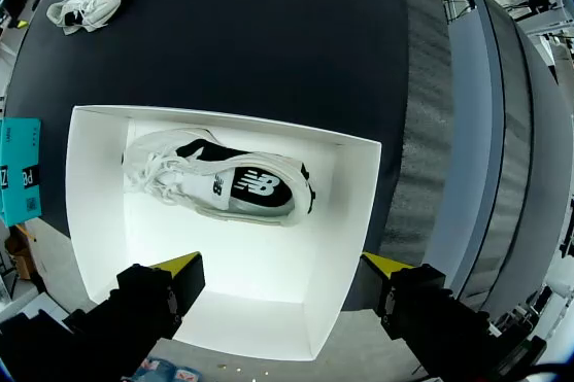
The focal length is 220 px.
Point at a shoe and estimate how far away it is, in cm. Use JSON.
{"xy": [179, 166], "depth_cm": 24.3}
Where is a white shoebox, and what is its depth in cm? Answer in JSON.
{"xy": [278, 281], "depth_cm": 35.1}
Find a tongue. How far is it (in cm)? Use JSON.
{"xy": [212, 189], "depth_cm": 24.6}
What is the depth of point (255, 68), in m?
0.312
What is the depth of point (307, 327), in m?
0.295
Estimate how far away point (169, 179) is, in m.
0.250
